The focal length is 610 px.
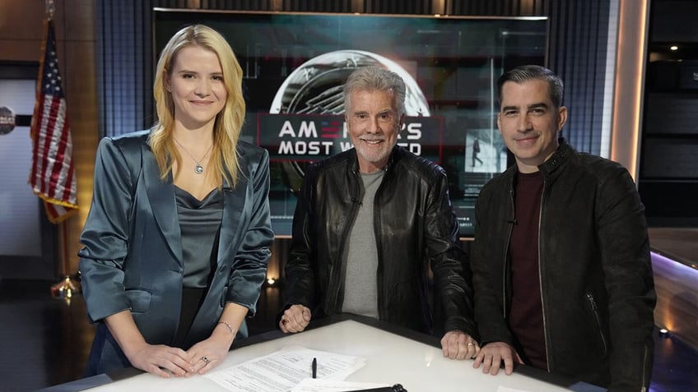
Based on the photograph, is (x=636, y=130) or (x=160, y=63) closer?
(x=160, y=63)

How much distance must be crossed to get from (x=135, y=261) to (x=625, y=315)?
1325 mm

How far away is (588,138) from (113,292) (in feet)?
16.1

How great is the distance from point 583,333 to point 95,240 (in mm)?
1390

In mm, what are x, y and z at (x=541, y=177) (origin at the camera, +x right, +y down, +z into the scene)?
(593, -56, 1875)

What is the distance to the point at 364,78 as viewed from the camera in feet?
6.73

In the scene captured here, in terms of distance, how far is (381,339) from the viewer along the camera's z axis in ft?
5.58

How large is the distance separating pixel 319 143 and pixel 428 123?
1012mm

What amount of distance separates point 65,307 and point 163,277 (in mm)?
3990

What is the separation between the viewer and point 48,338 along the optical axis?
431 cm

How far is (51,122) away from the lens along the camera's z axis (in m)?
5.32

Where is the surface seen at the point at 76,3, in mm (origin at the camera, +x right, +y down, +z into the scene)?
(-2514, -1774, 5594)

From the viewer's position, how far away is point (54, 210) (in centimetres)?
545

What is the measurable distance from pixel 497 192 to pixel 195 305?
1.00m

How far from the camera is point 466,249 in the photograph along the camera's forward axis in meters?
5.91

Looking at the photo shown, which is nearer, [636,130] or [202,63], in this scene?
[202,63]

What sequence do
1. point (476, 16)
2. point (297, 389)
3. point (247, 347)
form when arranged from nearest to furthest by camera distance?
point (297, 389) < point (247, 347) < point (476, 16)

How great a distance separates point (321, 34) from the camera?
547 cm

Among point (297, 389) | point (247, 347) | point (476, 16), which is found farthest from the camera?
point (476, 16)

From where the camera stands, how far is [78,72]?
568 centimetres

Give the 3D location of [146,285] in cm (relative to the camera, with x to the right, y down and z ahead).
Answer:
(-55, 24, 166)

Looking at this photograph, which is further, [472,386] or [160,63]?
[160,63]

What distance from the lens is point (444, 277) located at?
201cm
